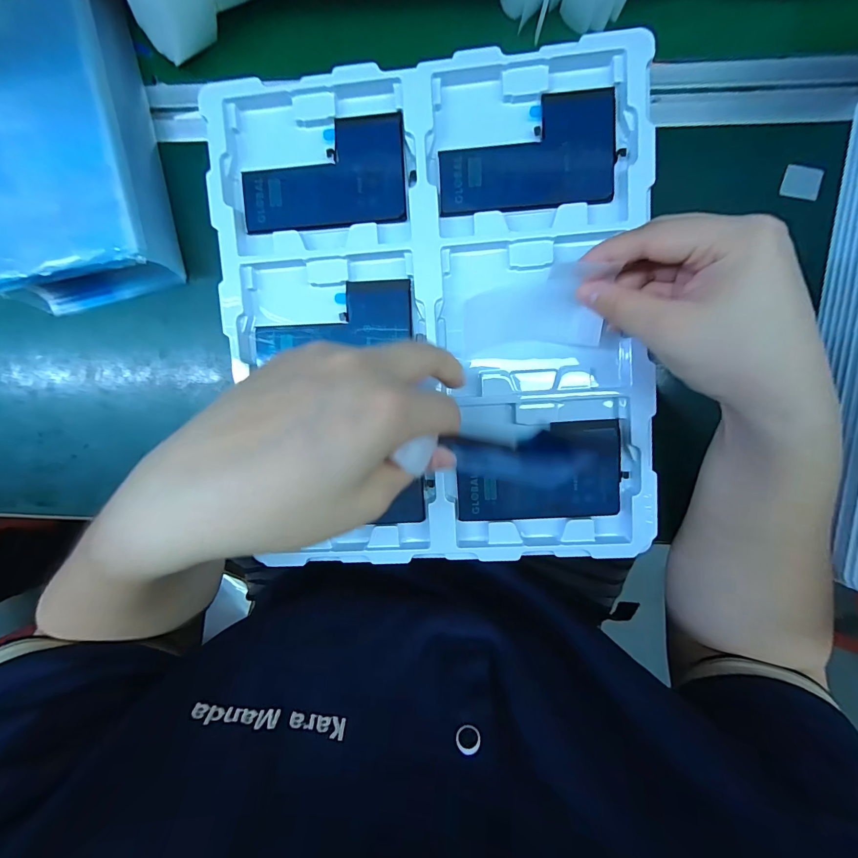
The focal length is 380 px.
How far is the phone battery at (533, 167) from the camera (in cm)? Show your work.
Edges: (439, 161), (616, 145)
Physical span ≈ 11.2 cm
Span in the image = √((616 − 439)² + (161 − 145)²) = 178 px
Depth = focal length × physical span / span in the image = 380 × 11.2 / 178 = 23.9 cm
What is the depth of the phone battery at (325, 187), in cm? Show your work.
Edges: (242, 182), (405, 166)
Physical span ≈ 10.7 cm
Span in the image = √((405 − 242)² + (182 − 166)²) = 164 px
Depth = focal length × physical span / span in the image = 380 × 10.7 / 164 = 24.8 cm
